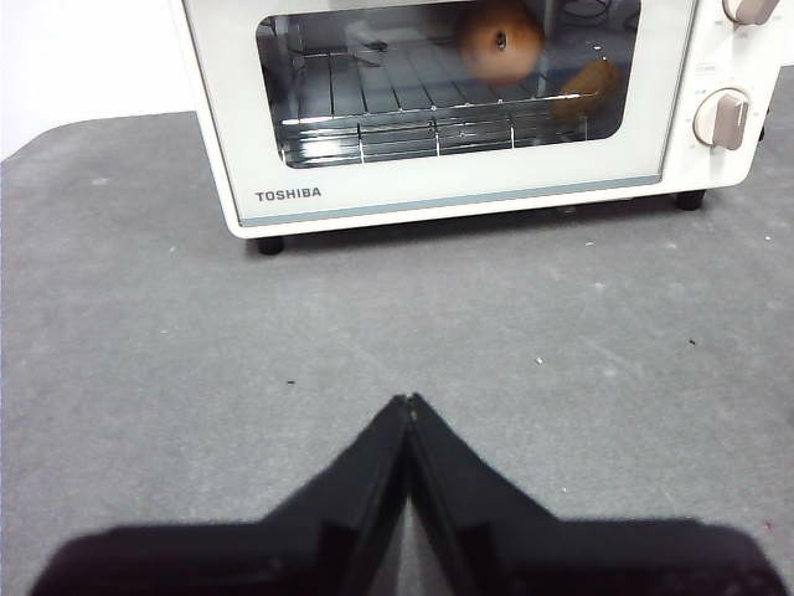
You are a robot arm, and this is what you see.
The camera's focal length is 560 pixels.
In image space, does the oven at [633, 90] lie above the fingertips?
yes
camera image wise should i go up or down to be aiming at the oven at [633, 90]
up
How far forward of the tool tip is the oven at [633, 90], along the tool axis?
273 millimetres
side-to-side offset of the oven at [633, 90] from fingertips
right 141 millimetres
